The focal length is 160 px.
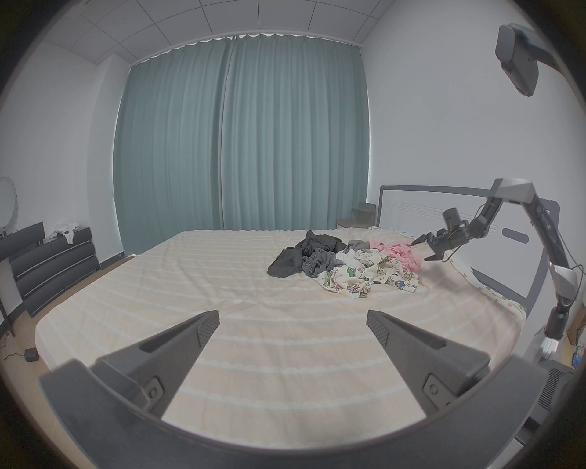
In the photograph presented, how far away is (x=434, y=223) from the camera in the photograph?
83.9 cm

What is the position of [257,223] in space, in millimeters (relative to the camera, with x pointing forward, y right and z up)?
(1710, -383, 114)

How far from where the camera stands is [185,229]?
164.0 centimetres

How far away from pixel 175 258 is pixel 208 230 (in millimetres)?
657

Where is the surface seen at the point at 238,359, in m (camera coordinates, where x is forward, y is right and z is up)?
(0.281, -0.119, -0.277)

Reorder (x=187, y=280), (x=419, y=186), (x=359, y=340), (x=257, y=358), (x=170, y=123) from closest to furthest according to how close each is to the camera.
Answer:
(x=257, y=358) < (x=359, y=340) < (x=187, y=280) < (x=419, y=186) < (x=170, y=123)

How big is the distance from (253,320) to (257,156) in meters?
1.56

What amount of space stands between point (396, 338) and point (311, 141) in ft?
5.97

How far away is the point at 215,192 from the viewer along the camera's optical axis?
5.152ft

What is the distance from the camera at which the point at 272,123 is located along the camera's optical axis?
1444mm

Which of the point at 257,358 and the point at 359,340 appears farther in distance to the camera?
the point at 359,340

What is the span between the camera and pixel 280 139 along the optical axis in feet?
4.94

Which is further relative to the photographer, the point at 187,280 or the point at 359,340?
the point at 187,280

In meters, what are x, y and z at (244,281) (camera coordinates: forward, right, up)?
(0.601, -0.190, -0.190)

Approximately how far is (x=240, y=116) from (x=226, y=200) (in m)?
0.93

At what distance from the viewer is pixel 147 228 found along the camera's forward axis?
158.5cm

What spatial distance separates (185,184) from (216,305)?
5.307 feet

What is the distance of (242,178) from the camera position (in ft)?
5.16

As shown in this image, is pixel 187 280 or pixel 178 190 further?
pixel 178 190

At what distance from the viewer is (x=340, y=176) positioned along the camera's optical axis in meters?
1.74

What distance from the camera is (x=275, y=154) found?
5.078 feet

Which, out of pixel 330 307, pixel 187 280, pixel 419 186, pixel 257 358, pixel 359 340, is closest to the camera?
pixel 257 358

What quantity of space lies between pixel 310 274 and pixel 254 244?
0.54 m
